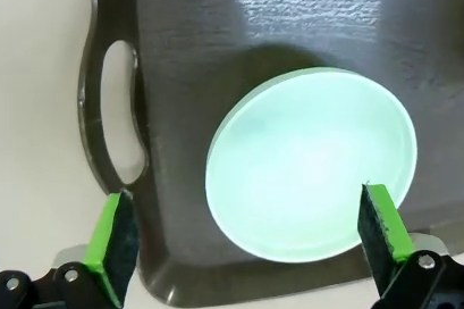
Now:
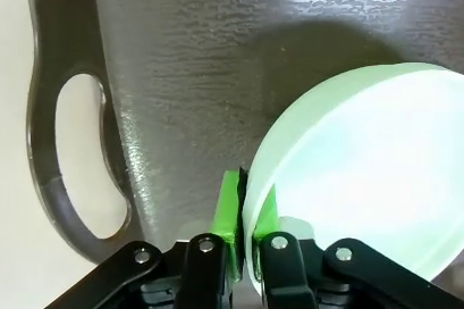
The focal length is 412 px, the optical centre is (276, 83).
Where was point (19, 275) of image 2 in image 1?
[36, 236]
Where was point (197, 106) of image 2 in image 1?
[207, 71]
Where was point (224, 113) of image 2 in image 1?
[226, 77]
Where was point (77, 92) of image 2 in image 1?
[115, 57]
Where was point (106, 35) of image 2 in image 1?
[140, 14]
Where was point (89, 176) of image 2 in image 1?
[115, 131]
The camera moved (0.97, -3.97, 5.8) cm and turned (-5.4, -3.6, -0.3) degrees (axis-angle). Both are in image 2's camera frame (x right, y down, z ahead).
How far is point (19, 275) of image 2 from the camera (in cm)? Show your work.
In image 1: (36, 236)
Lens distortion: too large to triangulate
Depth ≈ 21.1 cm
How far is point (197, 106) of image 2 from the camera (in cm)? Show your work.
In image 1: (207, 71)
Lens distortion: small
Corrected for the turn = (207, 71) rotated by (5.4, 3.6, 0.3) degrees = (233, 32)
Shift in y = 32 - 106 = -74 px
Pixels from centre = 32 - 83 = -51 px
Depth = (focal length * move down - pixels from centre * move ahead) / shift = (412 * (-3.97) - (-51) * 5.8) / (-74) = (-1635.64 - (-295.8)) / (-74) = -1339.84 / (-74) = 18.1 cm
